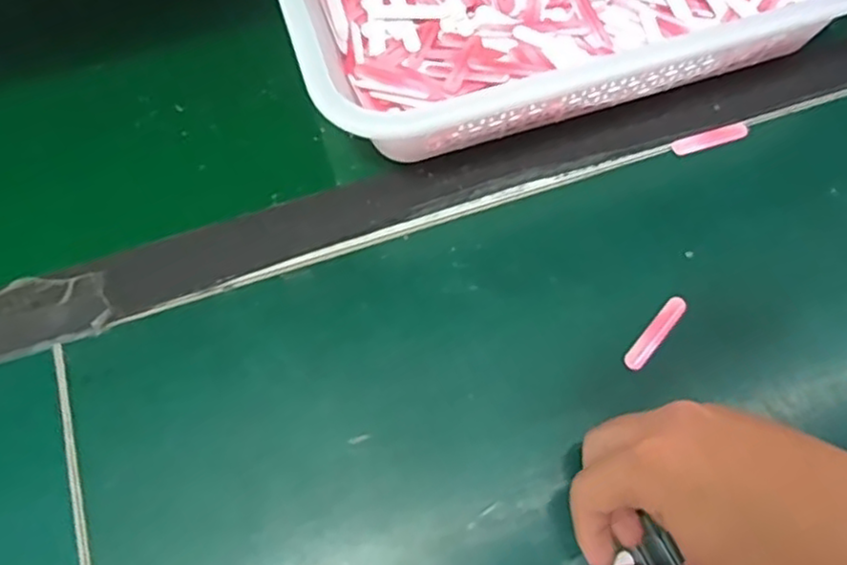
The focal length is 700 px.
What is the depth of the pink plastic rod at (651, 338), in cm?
38.9
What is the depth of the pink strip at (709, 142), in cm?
44.4
